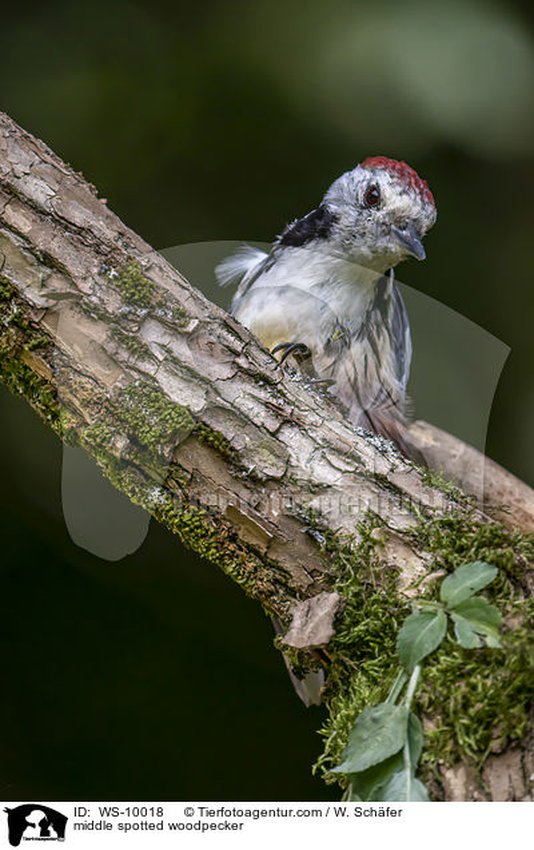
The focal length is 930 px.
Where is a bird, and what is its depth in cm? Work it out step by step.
Pixel: (343, 293)
Edge pixels: (346, 173), (349, 418)
Apparent span = √((349 - 346)² + (418 - 173)²) = 245 px
Real span ≈ 8.5 cm
Depth = focal length · real span / apparent span = 930 · 8.5 / 245 = 32.3 cm
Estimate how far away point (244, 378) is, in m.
0.23
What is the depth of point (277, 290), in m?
0.33
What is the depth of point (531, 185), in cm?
36.3
